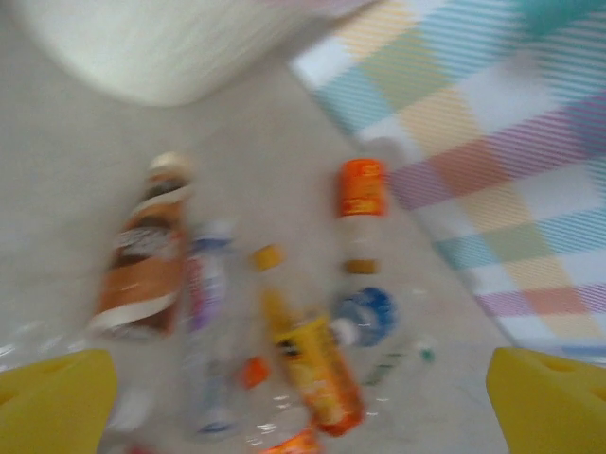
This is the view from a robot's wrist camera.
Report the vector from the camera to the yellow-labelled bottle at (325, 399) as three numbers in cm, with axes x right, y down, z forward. (2.7, 17.0, 36.7)
